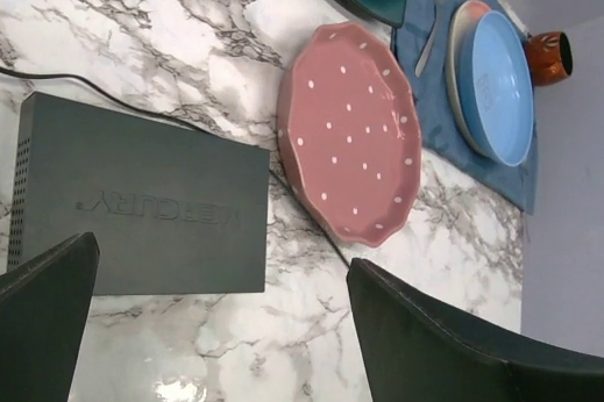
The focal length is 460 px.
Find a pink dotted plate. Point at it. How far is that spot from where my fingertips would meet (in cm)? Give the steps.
Where the fingertips would meet: pixel (219, 272), depth: about 14.9 cm
Pink dotted plate: pixel (348, 128), depth: about 40.5 cm
Ahead = object depth - fingertip depth = 40.5 - 14.9 = 25.6 cm
Right of the fingertips: about 10.3 cm
Down from the fingertips: about -9.6 cm
Total distance = sqrt(ahead^2 + right^2 + down^2) = sqrt(25.6^2 + 10.3^2 + (-9.6)^2) = 29.2 cm
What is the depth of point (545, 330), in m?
0.68
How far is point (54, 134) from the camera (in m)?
0.22
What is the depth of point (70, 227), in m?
0.23
